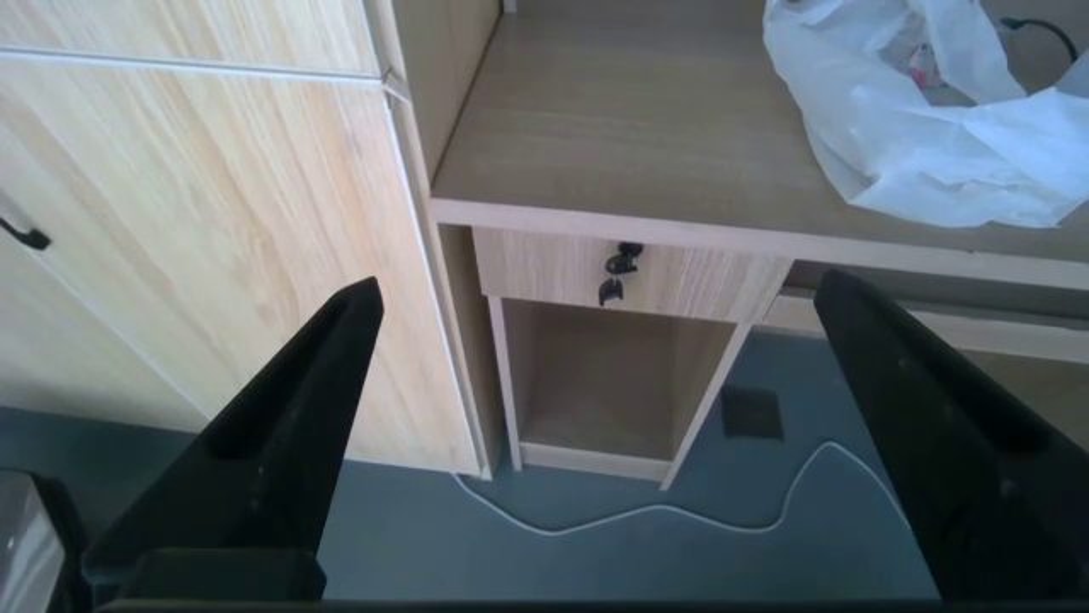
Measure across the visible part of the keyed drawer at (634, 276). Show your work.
Physical size ~ 27.3 cm
Opposite edges: (479, 261), (777, 291)
Size in pixels = sqrt((777 - 479)**2 + (291 - 261)**2) = 300 px
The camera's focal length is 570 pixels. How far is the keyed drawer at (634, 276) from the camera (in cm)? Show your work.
Depth = focal length * physical size / size in pixels = 570 * 27.3 / 300 = 51.9 cm
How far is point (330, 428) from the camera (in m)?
0.103
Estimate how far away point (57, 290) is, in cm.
61.4
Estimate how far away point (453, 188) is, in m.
0.459
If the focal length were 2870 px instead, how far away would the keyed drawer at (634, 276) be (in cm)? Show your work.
Depth = focal length * physical size / size in pixels = 2870 * 27.3 / 300 = 261.2 cm
